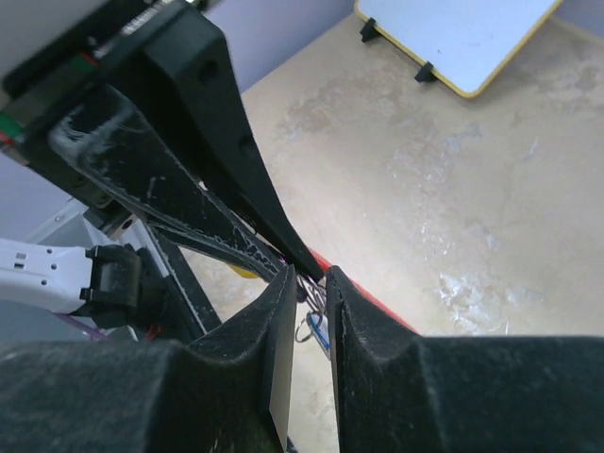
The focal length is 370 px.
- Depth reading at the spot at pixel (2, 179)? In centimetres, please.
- It's 57.4 centimetres away.
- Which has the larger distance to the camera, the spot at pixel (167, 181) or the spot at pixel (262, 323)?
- The spot at pixel (167, 181) lies farther out.
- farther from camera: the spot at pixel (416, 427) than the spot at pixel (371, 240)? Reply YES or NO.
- NO
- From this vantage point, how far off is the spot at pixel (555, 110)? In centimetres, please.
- Somewhere near 52.4 centimetres.
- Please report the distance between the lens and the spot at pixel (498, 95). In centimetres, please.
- That's 55.6 centimetres.
